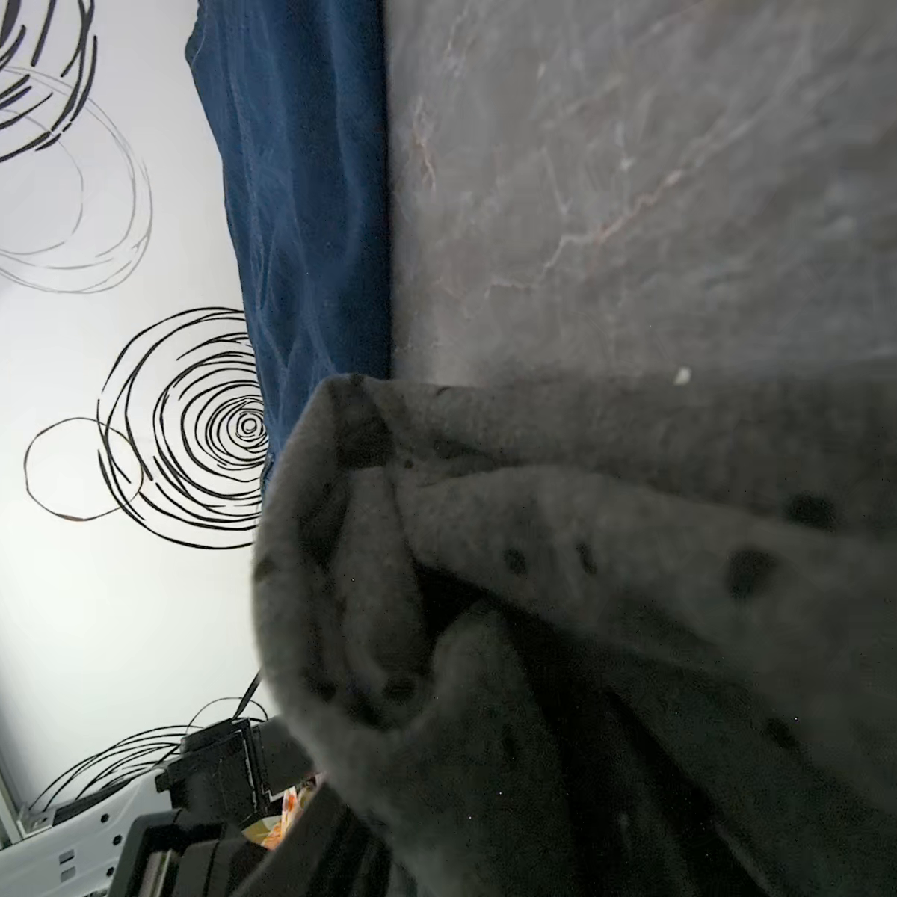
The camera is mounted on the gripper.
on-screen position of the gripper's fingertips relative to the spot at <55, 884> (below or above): Above
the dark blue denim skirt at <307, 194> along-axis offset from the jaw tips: 13.9 cm
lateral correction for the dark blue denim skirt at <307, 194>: Left 7.2 cm
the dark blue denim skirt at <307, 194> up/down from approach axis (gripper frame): Up 8.3 cm
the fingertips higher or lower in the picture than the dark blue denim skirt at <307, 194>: Lower
